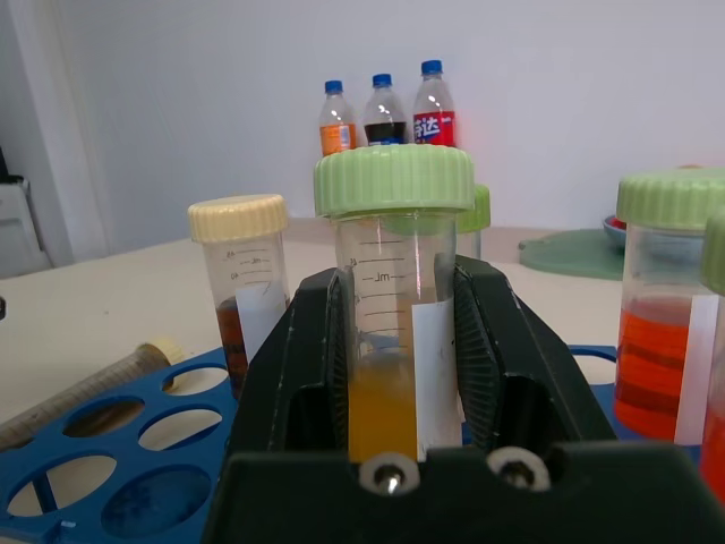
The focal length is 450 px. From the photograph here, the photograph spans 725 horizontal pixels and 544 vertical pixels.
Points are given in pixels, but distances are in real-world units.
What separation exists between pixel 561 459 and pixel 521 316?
25 millimetres

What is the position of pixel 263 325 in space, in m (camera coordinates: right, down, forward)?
(-0.034, 0.020, 0.167)

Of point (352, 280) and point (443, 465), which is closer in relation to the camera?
point (443, 465)

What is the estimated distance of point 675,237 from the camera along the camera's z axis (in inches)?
4.59

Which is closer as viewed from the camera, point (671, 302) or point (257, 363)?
point (257, 363)

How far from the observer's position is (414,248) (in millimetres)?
83

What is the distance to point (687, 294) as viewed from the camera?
0.124 meters

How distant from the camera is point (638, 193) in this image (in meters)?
0.121

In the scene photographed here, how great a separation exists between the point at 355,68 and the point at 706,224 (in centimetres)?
67.6

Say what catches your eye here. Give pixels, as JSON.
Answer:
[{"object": "yellow tube", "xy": [392, 330]}]

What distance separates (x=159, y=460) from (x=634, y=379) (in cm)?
14.9

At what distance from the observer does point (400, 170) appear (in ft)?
0.261

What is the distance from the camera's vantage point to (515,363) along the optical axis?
65 millimetres

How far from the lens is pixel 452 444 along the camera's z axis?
3.57 inches

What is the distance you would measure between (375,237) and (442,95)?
1.992 ft

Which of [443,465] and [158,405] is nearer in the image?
[443,465]

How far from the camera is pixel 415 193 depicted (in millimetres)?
79

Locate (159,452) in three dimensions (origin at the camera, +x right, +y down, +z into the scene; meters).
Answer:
(-0.062, 0.057, 0.141)
